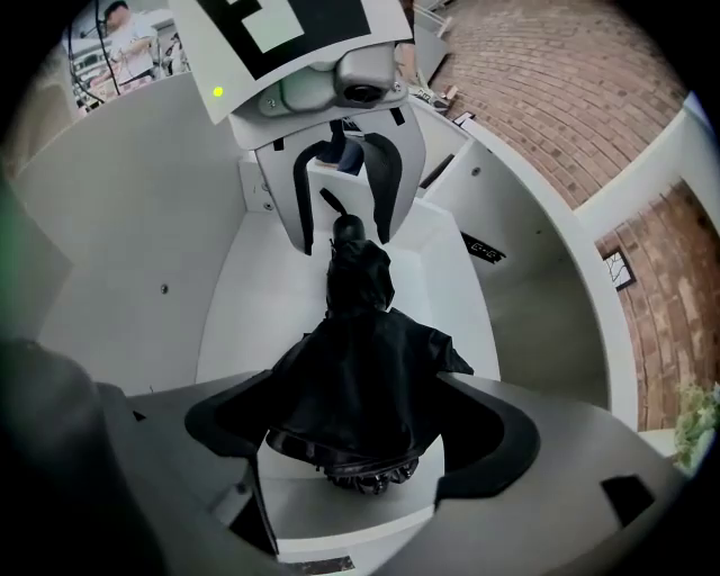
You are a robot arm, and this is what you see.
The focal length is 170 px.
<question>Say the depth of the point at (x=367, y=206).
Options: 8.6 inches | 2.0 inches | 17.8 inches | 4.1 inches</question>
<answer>8.6 inches</answer>
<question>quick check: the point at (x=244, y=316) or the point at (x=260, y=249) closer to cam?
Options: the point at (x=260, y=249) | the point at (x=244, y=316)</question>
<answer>the point at (x=244, y=316)</answer>
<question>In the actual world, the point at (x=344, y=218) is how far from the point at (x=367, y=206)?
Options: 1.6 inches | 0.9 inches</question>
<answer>1.6 inches</answer>
